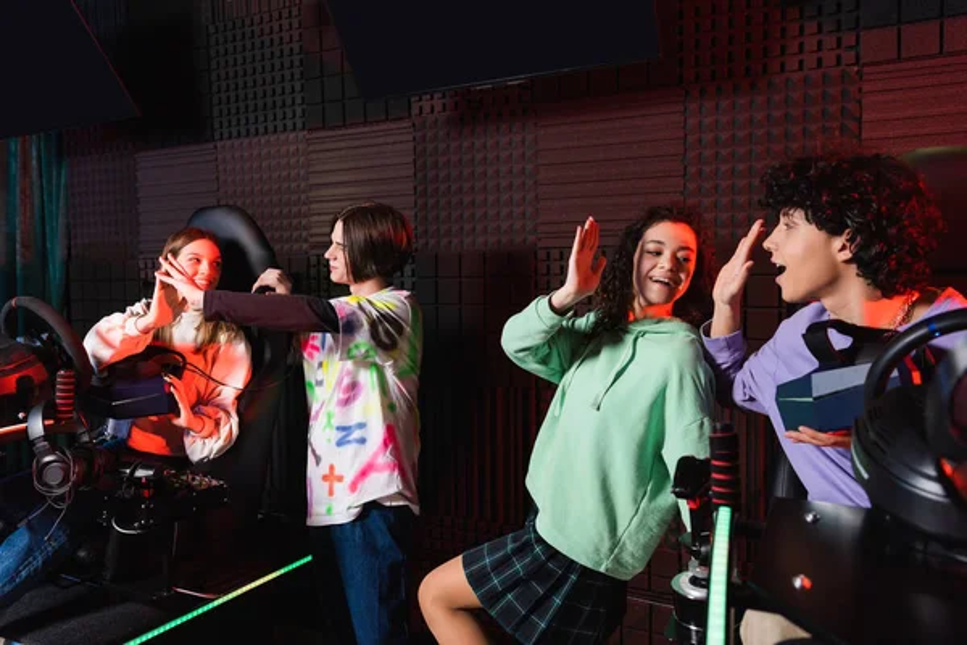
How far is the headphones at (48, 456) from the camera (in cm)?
213.3
